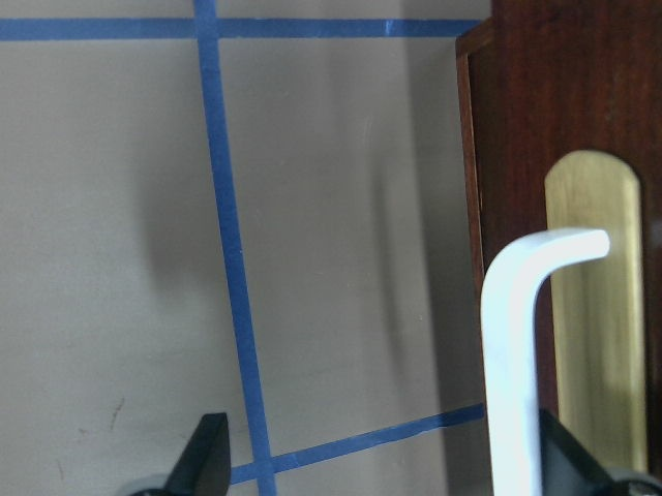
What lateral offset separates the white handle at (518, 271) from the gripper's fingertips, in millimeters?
It's 40 mm to the right.
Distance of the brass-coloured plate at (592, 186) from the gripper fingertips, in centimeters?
My estimate: 10.2 cm.
